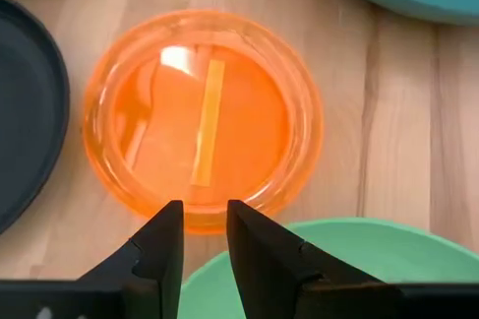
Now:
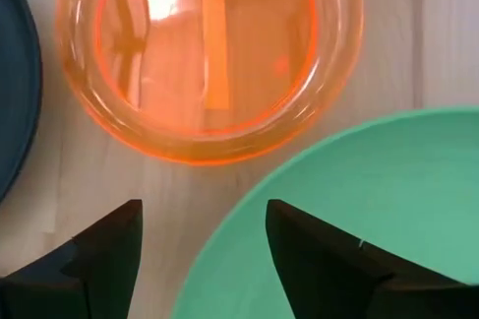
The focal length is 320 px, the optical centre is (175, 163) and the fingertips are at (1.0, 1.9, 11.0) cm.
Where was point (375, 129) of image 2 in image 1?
[323, 226]
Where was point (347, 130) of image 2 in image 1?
[301, 223]
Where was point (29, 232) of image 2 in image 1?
[21, 262]
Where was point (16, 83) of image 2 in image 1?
[42, 133]
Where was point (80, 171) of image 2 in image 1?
[75, 216]
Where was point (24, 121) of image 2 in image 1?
[43, 161]
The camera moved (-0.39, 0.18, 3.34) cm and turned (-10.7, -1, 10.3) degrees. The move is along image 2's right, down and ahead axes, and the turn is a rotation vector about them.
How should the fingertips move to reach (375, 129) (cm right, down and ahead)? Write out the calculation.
In image 1: (323, 226)
Lens distortion: small
Corrected for the turn = (323, 226) rotated by (10.7, 1, -10.3) degrees = (332, 138)
Parallax in x = 332 − 375 = -43 px
Pixels from centre = 332 − 175 = 157 px
Depth = (focal length × move right − pixels from centre × move ahead) ÷ parallax = (320 × (-0.39) − 157 × 3.34) ÷ (-43) = (-124.8 − 524.38) ÷ (-43) = -649.18 ÷ (-43) = 15.1 cm
Right of the camera = (x − centre x) × depth ÷ focal length = (375 − 175) × 15.1 ÷ 320 = 9.4 cm
Down from the camera = (y − centre y) × depth ÷ focal length = (129 − 163) × 15.1 ÷ 320 = -1.6 cm
From the fingertips = (right, down, depth) − fingertips = (9.4, -1.6, 15.1) − (1.0, 1.9, 11.0) = (8.4, -3.5, 4.1) cm
Is that point where the fingertips would close? no
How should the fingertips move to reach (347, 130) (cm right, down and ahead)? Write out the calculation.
In image 1: (301, 223)
Lens distortion: small
Corrected for the turn = (301, 223) rotated by (10.7, 1, -10.3) degrees = (309, 139)
Parallax in x = 309 − 347 = -38 px
Pixels from centre = 309 − 175 = 134 px
Depth = (focal length × move right − pixels from centre × move ahead) ÷ parallax = (320 × (-0.39) − 134 × 3.34) ÷ (-38) = (-124.8 − 447.56) ÷ (-38) = -572.36 ÷ (-38) = 15.1 cm
Right of the camera = (x − centre x) × depth ÷ focal length = (347 − 175) × 15.1 ÷ 320 = 8.1 cm
Down from the camera = (y − centre y) × depth ÷ focal length = (130 − 163) × 15.1 ÷ 320 = -1.6 cm
From the fingertips = (right, down, depth) − fingertips = (8.1, -1.6, 15.1) − (1.0, 1.9, 11.0) = (7.1, -3.5, 4.1) cm
Is that point where the fingertips would close? no
